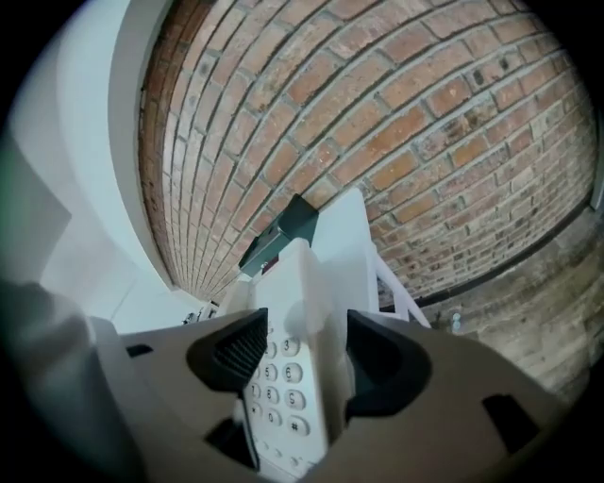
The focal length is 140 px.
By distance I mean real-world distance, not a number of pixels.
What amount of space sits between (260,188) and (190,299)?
2920mm

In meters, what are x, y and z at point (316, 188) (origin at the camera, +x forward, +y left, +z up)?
(0.334, -0.033, 0.131)

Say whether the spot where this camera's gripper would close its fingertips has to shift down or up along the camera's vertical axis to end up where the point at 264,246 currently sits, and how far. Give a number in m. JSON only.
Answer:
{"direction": "up", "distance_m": 0.042}

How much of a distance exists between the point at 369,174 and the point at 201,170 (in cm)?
47.2

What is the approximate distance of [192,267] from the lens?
997mm

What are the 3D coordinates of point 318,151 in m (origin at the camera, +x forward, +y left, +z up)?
(0.272, -0.033, 0.192)

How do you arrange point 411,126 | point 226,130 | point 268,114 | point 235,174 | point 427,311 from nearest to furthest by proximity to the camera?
point 411,126 < point 268,114 < point 226,130 < point 235,174 < point 427,311

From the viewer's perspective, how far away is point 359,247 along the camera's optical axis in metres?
0.19

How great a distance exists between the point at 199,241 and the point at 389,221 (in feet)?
2.74

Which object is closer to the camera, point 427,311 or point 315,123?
point 315,123

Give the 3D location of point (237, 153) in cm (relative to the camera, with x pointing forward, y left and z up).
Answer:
(30.7, 16.5, 22.3)

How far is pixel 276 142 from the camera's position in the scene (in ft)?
0.91

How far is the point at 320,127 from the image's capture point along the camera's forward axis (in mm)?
238

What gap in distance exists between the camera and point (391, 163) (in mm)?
250

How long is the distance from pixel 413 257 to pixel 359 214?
13.52 inches

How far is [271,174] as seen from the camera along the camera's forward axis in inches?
13.15

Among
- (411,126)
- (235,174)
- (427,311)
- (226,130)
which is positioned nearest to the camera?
(411,126)

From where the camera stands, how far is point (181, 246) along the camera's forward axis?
779 mm

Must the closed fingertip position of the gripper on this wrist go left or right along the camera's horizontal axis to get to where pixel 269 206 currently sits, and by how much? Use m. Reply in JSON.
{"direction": "left", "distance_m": 0.091}

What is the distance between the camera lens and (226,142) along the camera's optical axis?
0.953 feet

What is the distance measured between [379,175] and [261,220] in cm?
35.7

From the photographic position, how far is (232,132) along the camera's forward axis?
0.887 feet

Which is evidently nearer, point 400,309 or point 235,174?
point 400,309

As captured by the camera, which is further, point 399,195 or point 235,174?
point 235,174

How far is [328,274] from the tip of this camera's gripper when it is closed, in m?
0.11

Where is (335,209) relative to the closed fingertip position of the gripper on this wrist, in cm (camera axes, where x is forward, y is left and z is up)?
(20.4, -8.0, 12.4)

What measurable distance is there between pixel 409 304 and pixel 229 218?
0.64 m
